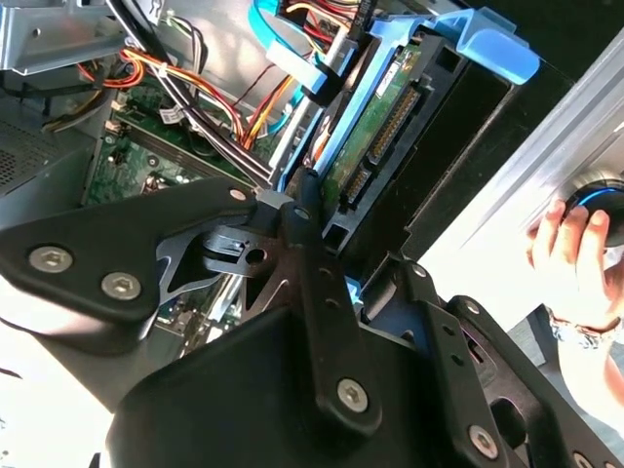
Input: What distance separates the disk at <383, 127> from the camera?
(A) 11.5 cm
(B) 6.3 cm
(C) 3.4 cm
(D) 21.1 cm
Output: A
Input: which one closer to camera, the point at <494, 313> or the point at <525, 194>?
(A) the point at <494, 313>
(B) the point at <525, 194>
Output: B
Input: Depth comparison between the point at <272, 262> and the point at <109, 296>: which is farther?
(A) the point at <109, 296>
(B) the point at <272, 262>
Output: B
Input: Estimate the distance between the camera and the point at <132, 320>.
(A) 4.3 cm
(B) 6.4 cm
Output: B
Input: I need to know: is the point at <383, 156> over 5.6 cm from the camera?
(A) No
(B) Yes
Output: B
Input: How far does the point at <109, 296> sit from the disk at <383, 127>?
(A) 5.0 cm
(B) 8.6 cm
Output: B
